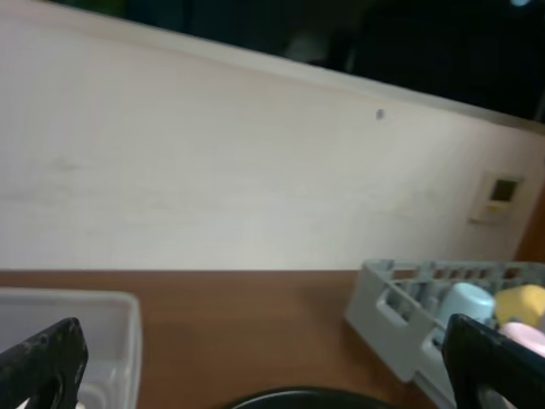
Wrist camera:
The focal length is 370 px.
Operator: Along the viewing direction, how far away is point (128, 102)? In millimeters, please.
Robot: 536
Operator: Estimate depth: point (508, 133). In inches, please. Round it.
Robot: 34
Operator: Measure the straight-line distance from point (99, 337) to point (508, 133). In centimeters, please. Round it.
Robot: 93
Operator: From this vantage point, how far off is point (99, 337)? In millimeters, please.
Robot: 379
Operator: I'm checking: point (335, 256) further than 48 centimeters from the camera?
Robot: Yes
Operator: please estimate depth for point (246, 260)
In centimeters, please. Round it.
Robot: 71
